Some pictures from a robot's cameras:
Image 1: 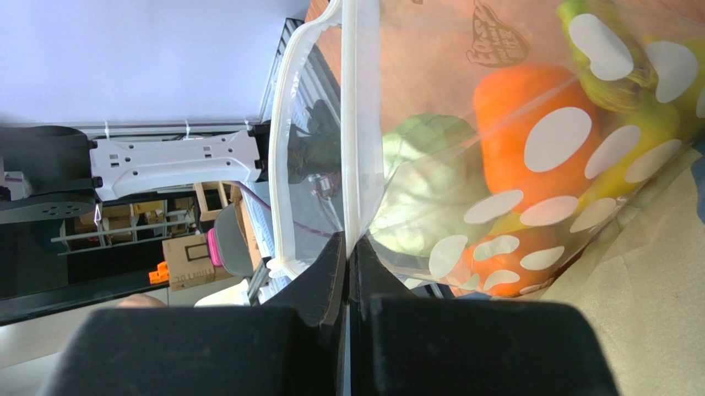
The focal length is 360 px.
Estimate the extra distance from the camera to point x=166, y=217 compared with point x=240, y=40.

The gap is 3.62m.

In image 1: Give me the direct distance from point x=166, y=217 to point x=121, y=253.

Just about 0.62m.

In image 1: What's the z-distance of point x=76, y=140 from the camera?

Maybe 0.40m.

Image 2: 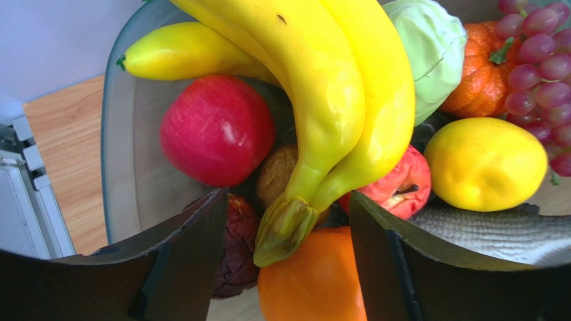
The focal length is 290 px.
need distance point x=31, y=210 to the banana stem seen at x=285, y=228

I'd say 0.24m.

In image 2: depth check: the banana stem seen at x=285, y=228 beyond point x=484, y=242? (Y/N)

N

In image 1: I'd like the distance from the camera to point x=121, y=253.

Looks like 3.95m.

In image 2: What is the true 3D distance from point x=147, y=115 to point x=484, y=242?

The distance is about 0.28m.

